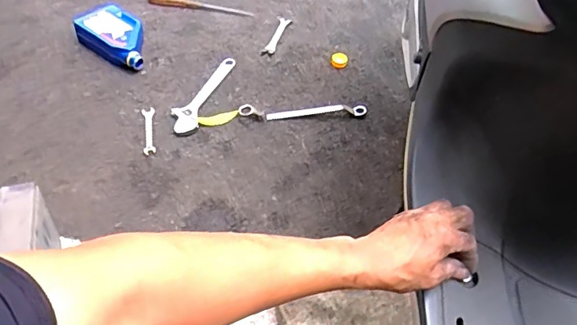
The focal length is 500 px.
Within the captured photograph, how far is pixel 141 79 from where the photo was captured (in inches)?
48.20

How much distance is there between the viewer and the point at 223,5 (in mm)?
1470

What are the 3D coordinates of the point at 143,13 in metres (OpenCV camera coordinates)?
(-0.405, -0.415, 1.395)

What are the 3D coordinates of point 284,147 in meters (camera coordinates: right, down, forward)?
(-0.010, -0.033, 1.100)

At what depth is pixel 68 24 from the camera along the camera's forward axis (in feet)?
4.426

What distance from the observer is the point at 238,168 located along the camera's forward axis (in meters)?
1.054

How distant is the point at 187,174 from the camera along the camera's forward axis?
1033mm

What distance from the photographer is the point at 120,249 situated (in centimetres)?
33.8

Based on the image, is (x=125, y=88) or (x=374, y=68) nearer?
(x=125, y=88)

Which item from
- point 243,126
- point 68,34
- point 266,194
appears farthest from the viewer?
point 68,34

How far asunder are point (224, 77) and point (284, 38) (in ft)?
0.770

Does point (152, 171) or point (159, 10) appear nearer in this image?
point (152, 171)

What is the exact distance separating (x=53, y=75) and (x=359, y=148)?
0.742 meters

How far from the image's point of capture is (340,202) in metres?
1.008

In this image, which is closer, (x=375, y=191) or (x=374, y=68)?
(x=375, y=191)

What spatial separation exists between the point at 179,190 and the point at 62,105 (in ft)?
1.206

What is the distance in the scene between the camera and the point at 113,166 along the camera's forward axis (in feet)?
3.414

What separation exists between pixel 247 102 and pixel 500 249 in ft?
2.450

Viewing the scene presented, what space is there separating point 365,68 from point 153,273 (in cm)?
107.4

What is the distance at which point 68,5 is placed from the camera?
141.8 cm

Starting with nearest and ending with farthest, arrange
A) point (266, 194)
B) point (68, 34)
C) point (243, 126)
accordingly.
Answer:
point (266, 194) → point (243, 126) → point (68, 34)

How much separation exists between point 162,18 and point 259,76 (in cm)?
35.9

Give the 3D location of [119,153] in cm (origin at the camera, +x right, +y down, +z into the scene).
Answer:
(-35.6, -2.0, 105.4)
